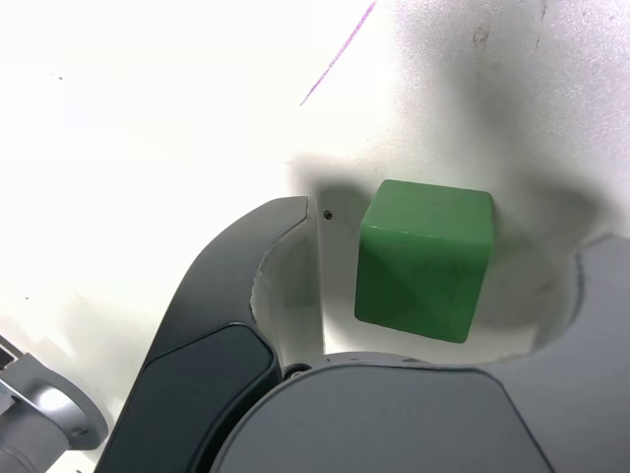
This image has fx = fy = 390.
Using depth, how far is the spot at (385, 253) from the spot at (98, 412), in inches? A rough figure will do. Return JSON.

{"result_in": 14}

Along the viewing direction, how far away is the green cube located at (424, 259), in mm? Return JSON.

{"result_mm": 120}

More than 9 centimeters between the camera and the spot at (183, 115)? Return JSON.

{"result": true}

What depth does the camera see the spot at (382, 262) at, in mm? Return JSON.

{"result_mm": 125}

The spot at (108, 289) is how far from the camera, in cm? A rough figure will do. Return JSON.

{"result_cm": 26}

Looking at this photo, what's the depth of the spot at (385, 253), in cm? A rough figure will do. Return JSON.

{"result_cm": 12}

